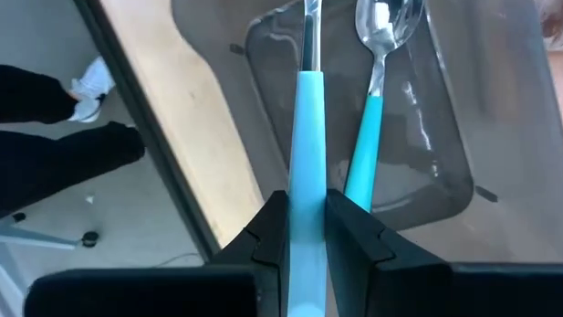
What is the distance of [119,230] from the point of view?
4.057 feet

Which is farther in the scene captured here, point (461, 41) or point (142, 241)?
point (142, 241)

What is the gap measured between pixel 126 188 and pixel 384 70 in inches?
48.32

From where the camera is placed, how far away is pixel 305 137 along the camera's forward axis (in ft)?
0.321

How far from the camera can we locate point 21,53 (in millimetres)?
1128

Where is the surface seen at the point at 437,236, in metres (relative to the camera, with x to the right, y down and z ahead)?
(0.111, 0.055, 0.210)

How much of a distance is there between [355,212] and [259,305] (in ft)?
0.182

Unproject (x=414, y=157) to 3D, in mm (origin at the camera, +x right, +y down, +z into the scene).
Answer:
(92, -1, 204)

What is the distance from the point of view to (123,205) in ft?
3.968

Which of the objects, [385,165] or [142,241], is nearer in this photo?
[385,165]

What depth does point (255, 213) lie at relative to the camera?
0.234m

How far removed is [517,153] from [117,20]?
0.967 feet

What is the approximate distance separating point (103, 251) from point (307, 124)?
1463mm

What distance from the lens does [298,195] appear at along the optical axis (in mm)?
96

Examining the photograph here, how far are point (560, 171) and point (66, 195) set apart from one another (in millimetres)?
1534

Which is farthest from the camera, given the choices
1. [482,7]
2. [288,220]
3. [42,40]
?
[42,40]

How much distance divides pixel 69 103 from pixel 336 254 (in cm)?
120.2

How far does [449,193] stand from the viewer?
0.671ft

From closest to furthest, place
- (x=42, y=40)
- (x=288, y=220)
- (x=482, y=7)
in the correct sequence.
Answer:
(x=288, y=220) → (x=482, y=7) → (x=42, y=40)

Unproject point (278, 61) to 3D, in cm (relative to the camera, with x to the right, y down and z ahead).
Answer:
(-0.2, -6.7, 20.7)

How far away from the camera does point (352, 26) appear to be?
0.636ft

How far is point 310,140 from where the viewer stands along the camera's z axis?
0.097 meters
